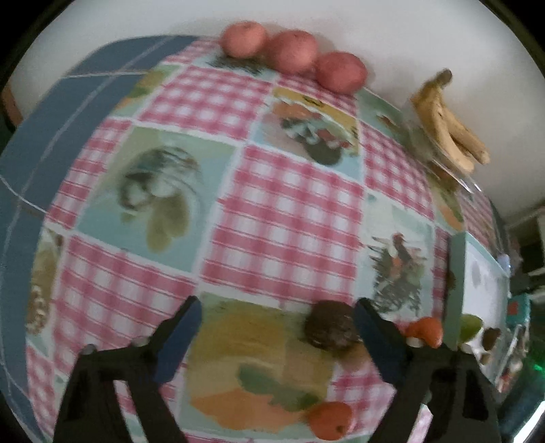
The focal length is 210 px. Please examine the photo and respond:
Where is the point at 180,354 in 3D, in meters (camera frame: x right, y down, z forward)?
(-0.041, 0.049, 0.073)

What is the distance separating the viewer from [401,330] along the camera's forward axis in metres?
0.167

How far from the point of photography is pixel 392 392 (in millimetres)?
146

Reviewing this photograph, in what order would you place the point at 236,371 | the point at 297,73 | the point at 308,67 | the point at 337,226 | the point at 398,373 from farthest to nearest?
the point at 297,73, the point at 308,67, the point at 337,226, the point at 236,371, the point at 398,373

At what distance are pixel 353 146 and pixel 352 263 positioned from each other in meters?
0.133

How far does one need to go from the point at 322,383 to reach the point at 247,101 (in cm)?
27.7

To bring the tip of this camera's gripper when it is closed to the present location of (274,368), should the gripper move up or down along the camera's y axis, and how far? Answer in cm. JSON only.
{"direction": "down", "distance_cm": 5.9}

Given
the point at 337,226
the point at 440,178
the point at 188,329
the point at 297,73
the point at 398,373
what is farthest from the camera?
the point at 440,178

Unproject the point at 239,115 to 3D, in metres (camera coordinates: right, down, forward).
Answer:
(-0.036, -0.124, 0.180)

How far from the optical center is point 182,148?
0.515ft

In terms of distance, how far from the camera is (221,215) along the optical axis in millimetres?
152

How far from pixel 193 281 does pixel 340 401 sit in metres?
0.157

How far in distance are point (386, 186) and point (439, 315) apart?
0.563ft

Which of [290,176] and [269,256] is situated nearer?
[269,256]

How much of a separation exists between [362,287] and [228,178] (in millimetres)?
144

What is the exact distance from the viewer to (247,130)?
177mm

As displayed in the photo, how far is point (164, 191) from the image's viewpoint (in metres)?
0.144

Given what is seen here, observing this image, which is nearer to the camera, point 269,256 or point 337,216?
point 269,256

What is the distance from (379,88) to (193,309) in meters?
0.439

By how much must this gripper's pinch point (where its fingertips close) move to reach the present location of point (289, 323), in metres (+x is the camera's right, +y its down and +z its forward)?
(0.010, 0.026, 0.013)

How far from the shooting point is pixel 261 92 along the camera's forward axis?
199mm

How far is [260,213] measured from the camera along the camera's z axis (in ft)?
0.526

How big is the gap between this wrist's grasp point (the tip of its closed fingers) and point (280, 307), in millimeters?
21

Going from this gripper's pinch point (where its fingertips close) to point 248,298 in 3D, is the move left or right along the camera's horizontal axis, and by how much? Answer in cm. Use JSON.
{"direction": "left", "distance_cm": 1.9}

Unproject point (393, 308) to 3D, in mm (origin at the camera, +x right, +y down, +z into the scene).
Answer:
(112, 66, 171)

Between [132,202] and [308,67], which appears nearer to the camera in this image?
[132,202]

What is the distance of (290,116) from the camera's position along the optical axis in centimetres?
19.6
